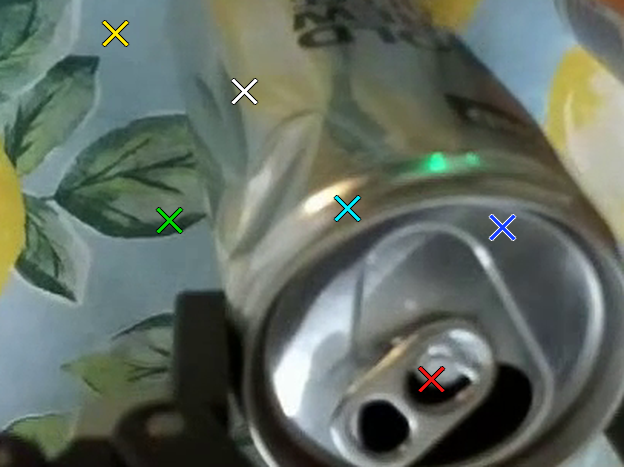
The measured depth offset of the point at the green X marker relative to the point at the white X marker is eleven centimetres.
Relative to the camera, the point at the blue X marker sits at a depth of fifteen centimetres.
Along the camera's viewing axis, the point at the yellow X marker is twenty-eight centimetres out.
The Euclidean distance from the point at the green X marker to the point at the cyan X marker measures seventeen centimetres.
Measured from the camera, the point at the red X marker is fifteen centimetres away.
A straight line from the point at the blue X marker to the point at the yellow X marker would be sixteen centimetres long.
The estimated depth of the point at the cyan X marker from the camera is fourteen centimetres.
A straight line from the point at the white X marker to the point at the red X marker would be seven centimetres long.
